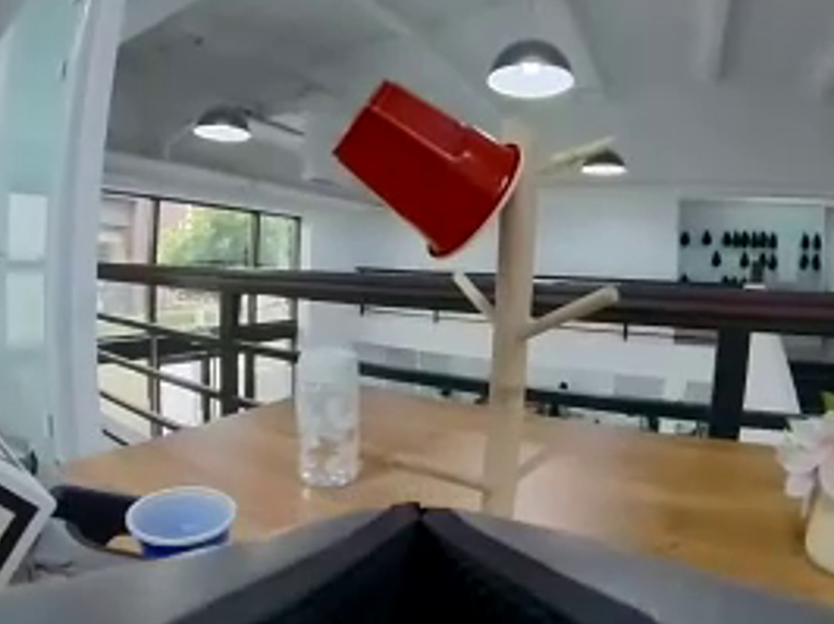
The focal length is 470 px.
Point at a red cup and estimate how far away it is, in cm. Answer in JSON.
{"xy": [437, 170], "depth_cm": 21.1}
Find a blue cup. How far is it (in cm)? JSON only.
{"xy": [180, 522], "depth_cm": 29.5}
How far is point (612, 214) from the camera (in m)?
6.276
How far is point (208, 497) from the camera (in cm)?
30.8
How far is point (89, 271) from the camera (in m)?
1.588
